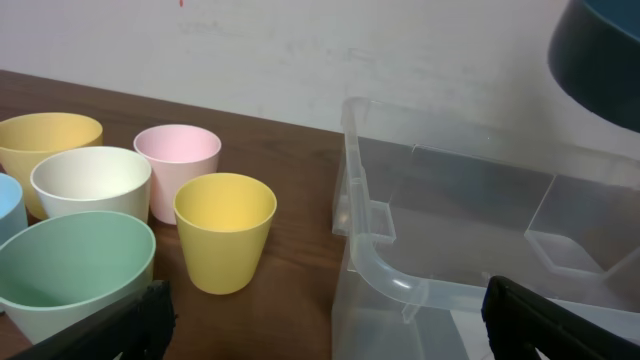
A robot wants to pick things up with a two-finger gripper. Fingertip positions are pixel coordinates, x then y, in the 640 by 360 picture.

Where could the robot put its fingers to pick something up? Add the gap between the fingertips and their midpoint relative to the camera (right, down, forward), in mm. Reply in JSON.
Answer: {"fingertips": [[166, 224], [280, 225]], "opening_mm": 90, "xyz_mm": [-80, 36, 268]}

